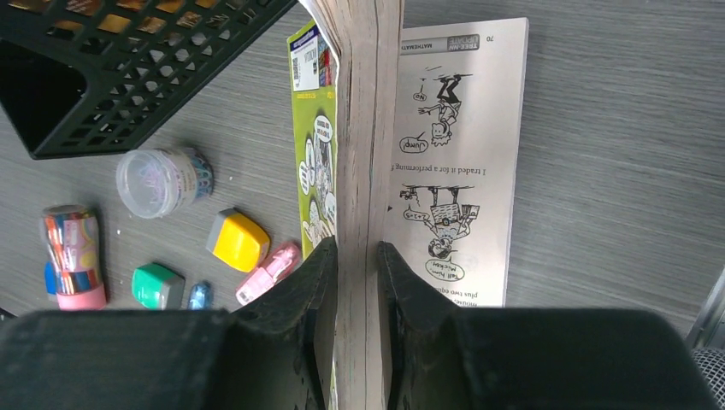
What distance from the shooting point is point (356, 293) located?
14.2 cm

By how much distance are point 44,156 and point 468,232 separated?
13.59 inches

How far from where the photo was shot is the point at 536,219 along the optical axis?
265 millimetres

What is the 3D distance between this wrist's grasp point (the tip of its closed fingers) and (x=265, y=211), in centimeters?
21.0

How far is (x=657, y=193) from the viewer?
23.7 centimetres

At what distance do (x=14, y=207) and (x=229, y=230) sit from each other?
1.155 ft

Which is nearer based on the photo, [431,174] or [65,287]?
[431,174]

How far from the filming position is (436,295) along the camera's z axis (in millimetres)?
90

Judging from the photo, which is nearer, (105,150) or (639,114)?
(639,114)

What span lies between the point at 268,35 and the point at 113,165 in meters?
0.232

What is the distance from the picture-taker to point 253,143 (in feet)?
1.083

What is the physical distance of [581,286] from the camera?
0.264 meters

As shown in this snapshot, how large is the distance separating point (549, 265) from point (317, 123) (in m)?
0.202

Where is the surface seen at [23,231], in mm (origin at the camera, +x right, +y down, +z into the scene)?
(-438, 32, 470)

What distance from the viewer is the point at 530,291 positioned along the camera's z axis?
0.906 ft

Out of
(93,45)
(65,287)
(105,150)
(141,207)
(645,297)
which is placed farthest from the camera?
(65,287)

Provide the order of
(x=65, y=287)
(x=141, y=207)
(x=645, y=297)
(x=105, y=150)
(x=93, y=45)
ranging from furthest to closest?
(x=65, y=287) > (x=105, y=150) > (x=141, y=207) > (x=645, y=297) > (x=93, y=45)

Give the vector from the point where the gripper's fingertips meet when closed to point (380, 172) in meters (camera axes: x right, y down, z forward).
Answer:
(0.010, -0.030, -0.003)

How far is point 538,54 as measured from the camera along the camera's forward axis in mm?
244

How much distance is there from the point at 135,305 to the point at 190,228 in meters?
0.138

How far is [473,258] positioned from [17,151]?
21.19 inches

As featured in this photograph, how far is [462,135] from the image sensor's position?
250 millimetres

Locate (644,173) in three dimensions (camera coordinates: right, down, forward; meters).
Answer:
(0.182, -0.021, 0.238)

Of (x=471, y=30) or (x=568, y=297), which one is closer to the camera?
(x=471, y=30)

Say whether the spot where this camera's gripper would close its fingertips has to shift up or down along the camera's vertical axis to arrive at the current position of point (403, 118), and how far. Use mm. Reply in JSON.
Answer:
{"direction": "up", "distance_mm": 78}

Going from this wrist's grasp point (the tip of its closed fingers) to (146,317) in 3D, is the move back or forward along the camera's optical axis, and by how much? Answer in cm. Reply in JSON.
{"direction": "back", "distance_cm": 11.6}

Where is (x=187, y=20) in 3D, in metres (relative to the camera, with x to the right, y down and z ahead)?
(-0.122, -0.129, 0.253)
